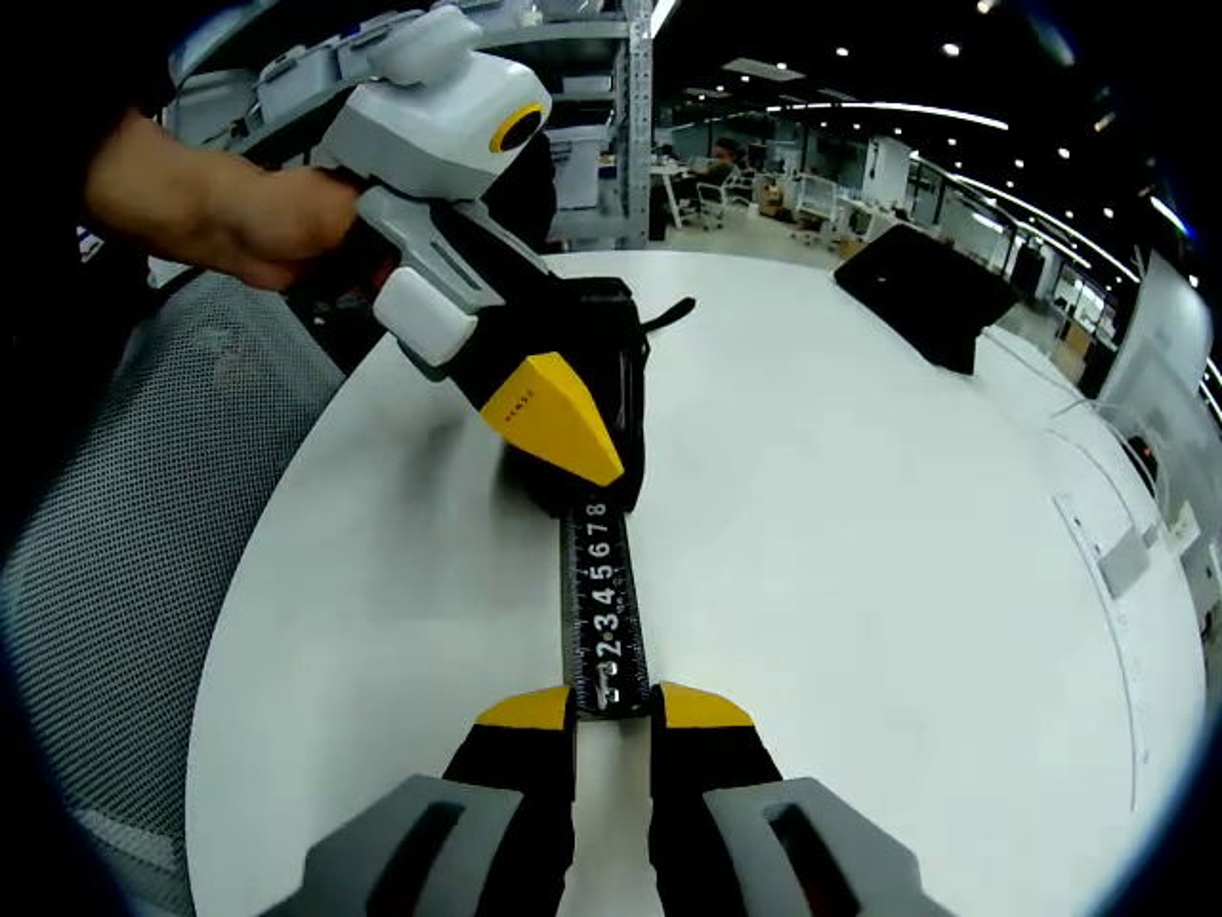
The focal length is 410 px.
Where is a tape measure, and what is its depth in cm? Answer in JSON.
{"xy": [604, 644], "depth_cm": 11.8}
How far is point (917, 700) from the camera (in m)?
0.115
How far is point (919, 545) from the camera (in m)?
0.165
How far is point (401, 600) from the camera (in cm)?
14.9
